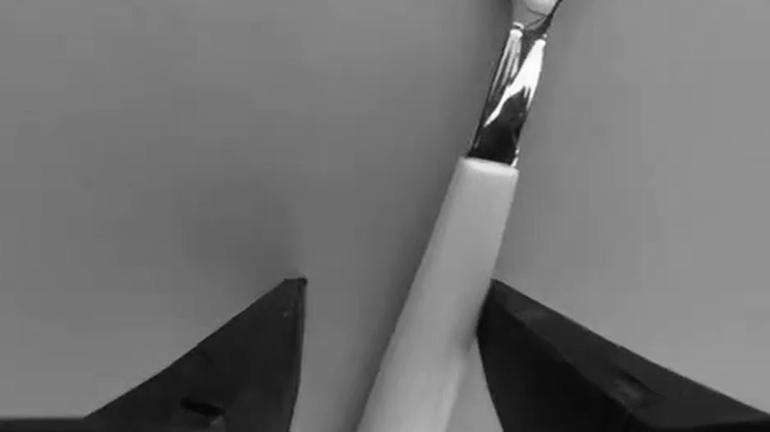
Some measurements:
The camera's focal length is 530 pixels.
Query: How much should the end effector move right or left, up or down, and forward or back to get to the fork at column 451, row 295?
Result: right by 0.4 inches, up by 0.2 inches, back by 0.1 inches
